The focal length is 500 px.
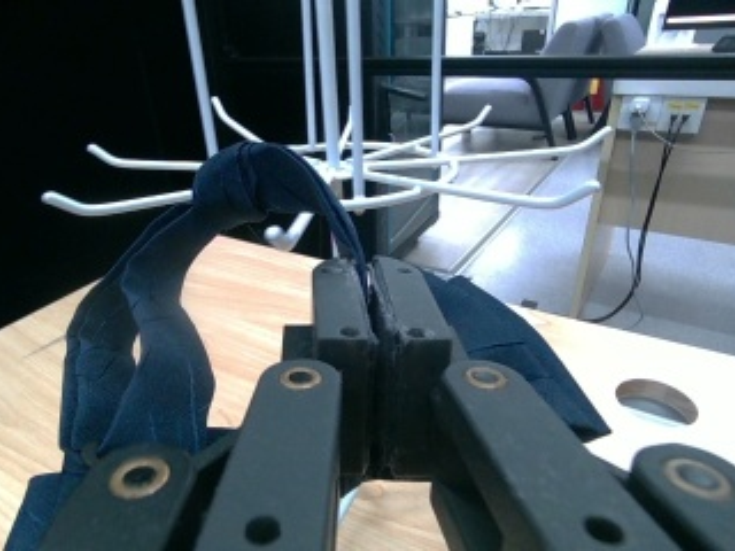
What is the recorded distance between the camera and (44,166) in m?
1.058

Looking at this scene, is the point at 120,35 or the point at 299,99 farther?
the point at 299,99

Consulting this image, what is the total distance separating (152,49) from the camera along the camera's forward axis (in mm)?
1233

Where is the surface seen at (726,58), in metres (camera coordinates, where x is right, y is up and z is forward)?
(0.596, 0.362, 0.885)

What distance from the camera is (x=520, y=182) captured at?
2.686m

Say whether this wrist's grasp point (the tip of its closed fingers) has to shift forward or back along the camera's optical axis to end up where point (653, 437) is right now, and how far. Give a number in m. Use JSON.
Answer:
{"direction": "forward", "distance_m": 0.231}

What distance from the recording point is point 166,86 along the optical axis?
129.3 centimetres

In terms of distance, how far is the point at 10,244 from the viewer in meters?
1.028

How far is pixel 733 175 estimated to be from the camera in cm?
124.3

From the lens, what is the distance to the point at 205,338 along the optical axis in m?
0.446

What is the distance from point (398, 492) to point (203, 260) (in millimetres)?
389

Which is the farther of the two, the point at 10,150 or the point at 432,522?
the point at 10,150

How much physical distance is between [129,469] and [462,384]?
0.044 meters

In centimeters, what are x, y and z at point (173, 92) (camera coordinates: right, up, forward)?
(-53.1, 49.9, 131.7)

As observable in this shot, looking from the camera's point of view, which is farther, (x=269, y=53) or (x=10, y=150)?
(x=269, y=53)

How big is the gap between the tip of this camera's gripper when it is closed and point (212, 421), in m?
0.286

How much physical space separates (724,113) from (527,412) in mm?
1417

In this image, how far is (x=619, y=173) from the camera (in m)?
1.348

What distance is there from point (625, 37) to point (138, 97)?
8.108 ft

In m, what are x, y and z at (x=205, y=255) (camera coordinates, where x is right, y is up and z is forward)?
(-0.199, 0.024, 0.598)

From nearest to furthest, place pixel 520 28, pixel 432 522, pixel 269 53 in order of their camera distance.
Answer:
1. pixel 432 522
2. pixel 269 53
3. pixel 520 28

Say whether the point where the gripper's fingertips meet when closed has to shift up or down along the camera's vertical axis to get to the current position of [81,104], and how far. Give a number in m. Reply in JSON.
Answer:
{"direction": "up", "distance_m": 0.406}

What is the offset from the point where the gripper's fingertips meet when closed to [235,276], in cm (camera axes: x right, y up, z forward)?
(-14.7, 0.5, 43.5)

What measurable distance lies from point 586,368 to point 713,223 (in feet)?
3.775

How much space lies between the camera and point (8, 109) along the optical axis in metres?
0.966

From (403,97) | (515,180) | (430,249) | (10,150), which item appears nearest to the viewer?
(10,150)

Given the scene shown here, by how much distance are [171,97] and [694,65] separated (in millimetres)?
1176
